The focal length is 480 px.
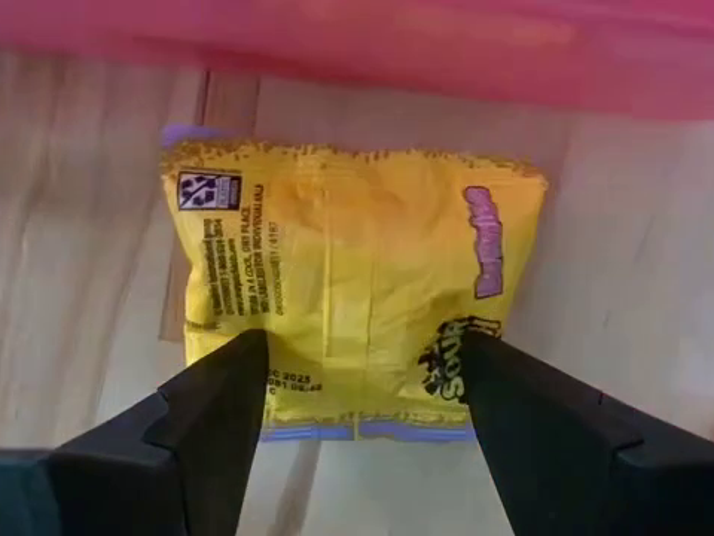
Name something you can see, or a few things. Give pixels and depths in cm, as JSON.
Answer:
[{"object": "yellow candy packet", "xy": [353, 291], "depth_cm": 9.8}]

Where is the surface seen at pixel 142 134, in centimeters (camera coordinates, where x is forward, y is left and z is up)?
(10.5, 4.8, 3.0)

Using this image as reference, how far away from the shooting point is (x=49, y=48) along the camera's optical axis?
3.82 inches

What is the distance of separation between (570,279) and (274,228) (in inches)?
3.07

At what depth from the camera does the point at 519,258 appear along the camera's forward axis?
0.347 feet

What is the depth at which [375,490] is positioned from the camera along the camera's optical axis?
126mm

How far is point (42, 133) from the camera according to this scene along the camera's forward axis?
0.101 metres

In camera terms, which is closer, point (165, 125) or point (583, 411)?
point (583, 411)

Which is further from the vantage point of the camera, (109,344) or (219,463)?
(109,344)

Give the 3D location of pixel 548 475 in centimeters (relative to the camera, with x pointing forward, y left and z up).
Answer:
(7.6, -2.9, -3.2)

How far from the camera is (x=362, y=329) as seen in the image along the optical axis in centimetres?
10.2

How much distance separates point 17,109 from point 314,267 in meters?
0.074

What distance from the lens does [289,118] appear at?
109 millimetres

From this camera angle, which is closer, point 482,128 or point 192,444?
point 192,444

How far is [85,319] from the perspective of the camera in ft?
0.358

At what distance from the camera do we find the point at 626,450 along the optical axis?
0.203 ft

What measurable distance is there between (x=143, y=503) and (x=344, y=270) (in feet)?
0.192
